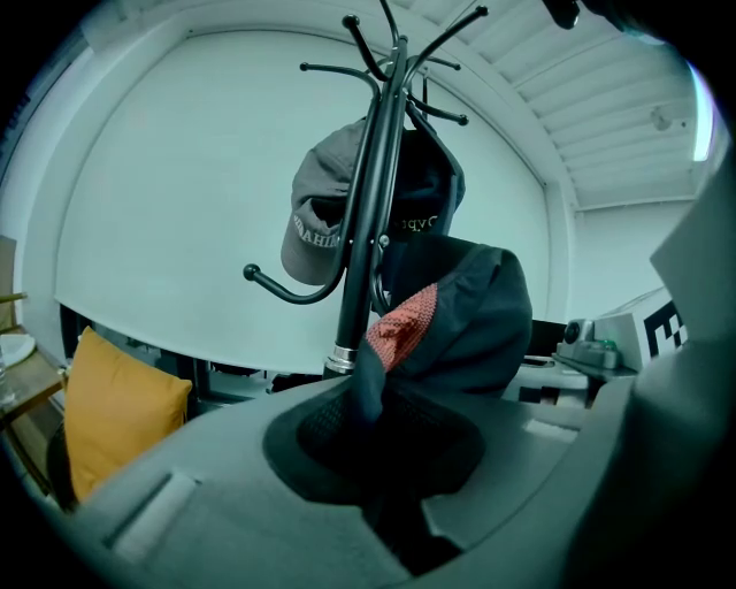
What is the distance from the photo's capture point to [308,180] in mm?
183

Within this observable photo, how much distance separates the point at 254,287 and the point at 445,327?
0.527 meters

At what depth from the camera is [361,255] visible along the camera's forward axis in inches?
6.52

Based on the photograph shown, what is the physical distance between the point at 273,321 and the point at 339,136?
48.8cm

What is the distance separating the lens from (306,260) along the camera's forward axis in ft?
0.817

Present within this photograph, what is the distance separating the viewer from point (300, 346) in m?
0.513

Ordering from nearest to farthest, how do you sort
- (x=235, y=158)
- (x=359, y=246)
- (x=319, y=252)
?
(x=359, y=246) → (x=319, y=252) → (x=235, y=158)

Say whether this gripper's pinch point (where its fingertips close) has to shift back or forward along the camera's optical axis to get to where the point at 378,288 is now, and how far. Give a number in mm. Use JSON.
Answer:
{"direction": "forward", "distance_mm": 47}

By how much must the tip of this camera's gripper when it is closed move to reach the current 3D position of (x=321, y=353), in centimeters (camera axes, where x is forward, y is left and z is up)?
(42.8, 16.1, -14.7)

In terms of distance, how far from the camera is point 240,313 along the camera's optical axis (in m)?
0.445

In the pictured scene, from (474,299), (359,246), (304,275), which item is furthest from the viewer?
(304,275)

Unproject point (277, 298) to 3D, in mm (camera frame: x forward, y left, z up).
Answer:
(483, 270, -19)

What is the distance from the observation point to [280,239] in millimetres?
476

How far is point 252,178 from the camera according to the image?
428 millimetres

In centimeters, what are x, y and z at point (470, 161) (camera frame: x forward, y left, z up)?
(77.3, -59.1, 75.4)

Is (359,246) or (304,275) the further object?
(304,275)

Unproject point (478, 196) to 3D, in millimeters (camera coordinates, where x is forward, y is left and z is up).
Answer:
(795, -613, 534)

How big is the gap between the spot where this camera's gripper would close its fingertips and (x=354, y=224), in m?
0.142

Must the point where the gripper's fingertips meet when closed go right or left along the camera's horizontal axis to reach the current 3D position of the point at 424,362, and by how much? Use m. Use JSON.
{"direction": "right", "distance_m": 0.024}

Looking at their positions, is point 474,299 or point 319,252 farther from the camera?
point 319,252

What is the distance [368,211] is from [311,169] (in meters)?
0.109

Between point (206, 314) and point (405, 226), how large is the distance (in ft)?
1.918

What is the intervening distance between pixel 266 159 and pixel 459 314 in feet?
2.239

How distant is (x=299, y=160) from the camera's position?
0.475 m

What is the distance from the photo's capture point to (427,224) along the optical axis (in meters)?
0.218

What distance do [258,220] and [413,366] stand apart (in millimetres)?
566

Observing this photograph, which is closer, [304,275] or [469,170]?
[304,275]
